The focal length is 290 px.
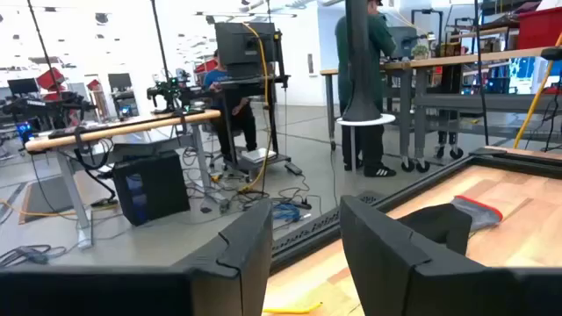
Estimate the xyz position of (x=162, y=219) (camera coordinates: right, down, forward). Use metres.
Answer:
(-0.951, 0.460, 2.239)

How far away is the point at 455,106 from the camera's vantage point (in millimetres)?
2215

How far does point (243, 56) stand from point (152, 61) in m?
2.03

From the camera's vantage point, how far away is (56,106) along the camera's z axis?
1975mm

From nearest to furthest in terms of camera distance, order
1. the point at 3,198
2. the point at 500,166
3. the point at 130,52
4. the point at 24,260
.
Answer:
the point at 500,166 < the point at 24,260 < the point at 3,198 < the point at 130,52

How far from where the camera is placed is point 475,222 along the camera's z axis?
0.43 metres

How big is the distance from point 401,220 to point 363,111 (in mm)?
1548

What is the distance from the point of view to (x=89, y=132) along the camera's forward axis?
1809 mm

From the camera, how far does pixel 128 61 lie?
3790mm

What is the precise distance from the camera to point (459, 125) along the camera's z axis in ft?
8.13

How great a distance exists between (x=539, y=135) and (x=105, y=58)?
468.5 centimetres

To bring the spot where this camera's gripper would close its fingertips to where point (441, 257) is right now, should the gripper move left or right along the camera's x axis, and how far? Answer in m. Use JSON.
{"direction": "right", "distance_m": 0.025}

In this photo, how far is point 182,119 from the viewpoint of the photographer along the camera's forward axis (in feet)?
6.82

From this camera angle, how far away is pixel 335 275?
363mm

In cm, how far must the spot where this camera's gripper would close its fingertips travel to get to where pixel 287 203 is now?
213.9

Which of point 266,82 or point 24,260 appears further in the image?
point 266,82

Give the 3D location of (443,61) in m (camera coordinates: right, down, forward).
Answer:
(1.206, -0.754, 2.127)

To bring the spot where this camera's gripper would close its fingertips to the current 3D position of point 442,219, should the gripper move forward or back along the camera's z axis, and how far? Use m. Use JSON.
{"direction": "forward", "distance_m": 0.321}

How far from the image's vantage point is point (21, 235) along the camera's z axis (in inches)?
86.10

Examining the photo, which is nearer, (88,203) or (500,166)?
(500,166)

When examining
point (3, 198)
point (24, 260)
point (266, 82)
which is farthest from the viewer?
point (3, 198)

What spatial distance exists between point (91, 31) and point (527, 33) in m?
4.53

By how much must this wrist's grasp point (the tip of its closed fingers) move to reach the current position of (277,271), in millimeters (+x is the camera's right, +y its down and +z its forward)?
(-17, 129, 271)

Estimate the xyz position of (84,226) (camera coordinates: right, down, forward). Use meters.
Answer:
(-1.536, 0.504, 2.178)

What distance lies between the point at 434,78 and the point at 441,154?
2.684 ft

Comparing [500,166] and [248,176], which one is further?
[248,176]

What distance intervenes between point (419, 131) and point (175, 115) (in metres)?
2.07
